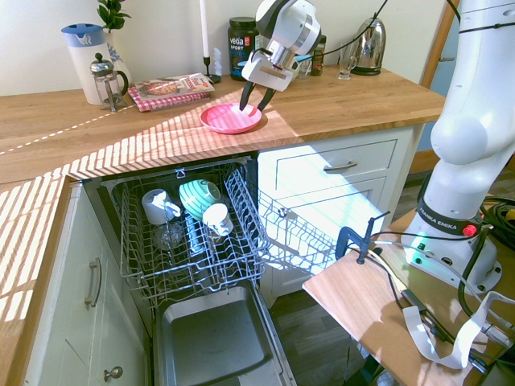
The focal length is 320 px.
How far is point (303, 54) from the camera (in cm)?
86.2
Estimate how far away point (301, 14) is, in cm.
79.9
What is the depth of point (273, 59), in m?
0.925
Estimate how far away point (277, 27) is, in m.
0.792
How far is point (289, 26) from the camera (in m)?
0.792
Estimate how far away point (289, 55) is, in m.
0.926
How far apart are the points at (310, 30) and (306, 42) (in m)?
0.029
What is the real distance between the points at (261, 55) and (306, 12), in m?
0.161
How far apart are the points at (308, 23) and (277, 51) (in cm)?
13.3
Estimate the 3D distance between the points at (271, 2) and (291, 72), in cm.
27.0
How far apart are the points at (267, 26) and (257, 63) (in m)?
0.121
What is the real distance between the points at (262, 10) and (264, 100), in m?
0.305
